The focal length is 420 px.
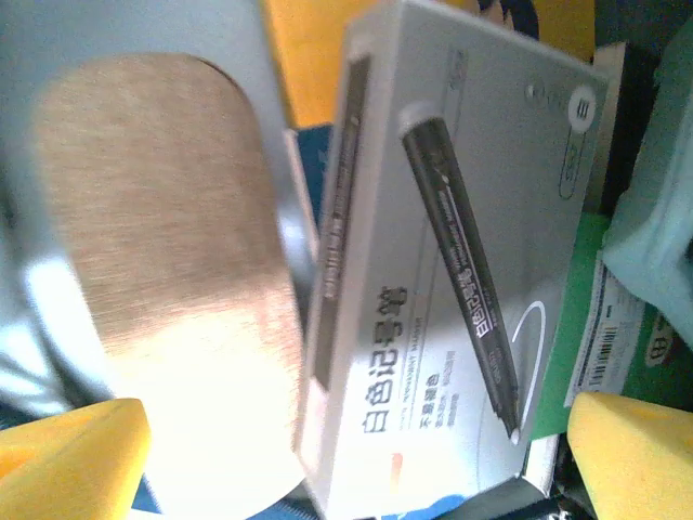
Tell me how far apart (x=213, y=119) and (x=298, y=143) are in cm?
2.7

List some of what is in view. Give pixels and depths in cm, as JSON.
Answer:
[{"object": "white marker box", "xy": [455, 271], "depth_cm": 12.1}, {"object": "green package", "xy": [590, 314], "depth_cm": 16.6}]

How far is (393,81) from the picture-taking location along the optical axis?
0.351ft

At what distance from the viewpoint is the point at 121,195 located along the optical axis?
0.388 feet

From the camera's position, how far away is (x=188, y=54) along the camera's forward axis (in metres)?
0.124

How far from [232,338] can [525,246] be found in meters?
0.097

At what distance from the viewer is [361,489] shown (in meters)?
0.125

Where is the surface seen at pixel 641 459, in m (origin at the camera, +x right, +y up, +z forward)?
(0.049, -0.034, 0.070)

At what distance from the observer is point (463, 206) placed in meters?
0.118

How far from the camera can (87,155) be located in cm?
11.5

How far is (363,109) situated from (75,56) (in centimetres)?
8.4

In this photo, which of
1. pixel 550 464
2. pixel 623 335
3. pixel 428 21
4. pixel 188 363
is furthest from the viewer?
pixel 550 464

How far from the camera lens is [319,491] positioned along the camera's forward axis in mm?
129

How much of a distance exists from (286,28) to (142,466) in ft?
0.426

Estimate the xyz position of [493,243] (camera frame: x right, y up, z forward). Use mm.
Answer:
(42, 5, 125)

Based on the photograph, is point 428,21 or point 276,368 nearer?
point 428,21

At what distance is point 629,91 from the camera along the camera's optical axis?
0.545 feet

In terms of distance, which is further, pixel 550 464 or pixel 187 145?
pixel 550 464
